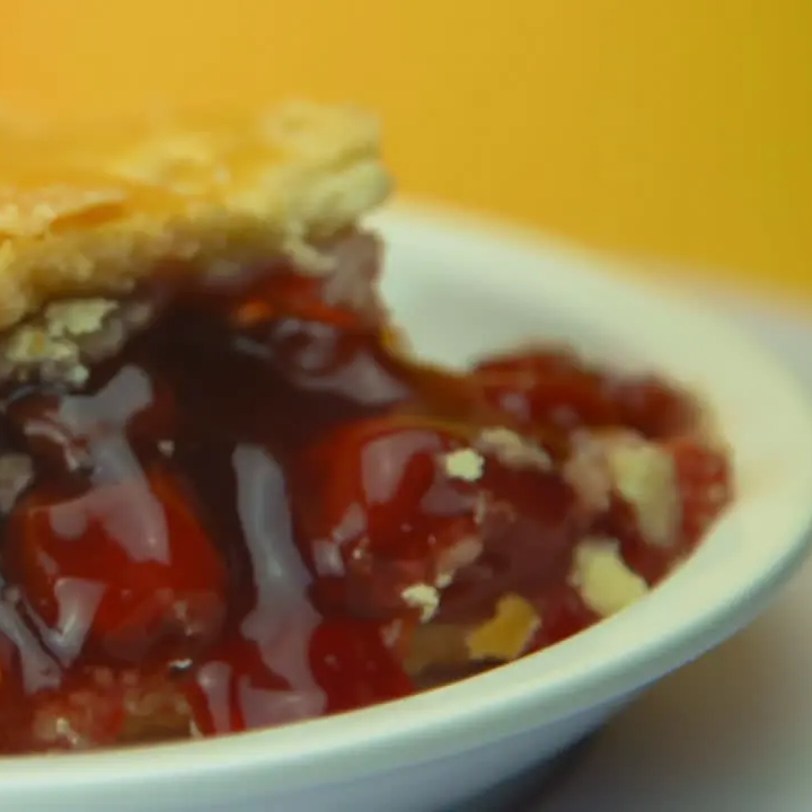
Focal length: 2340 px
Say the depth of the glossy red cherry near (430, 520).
0.174 m
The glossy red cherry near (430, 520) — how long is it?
0.021 m
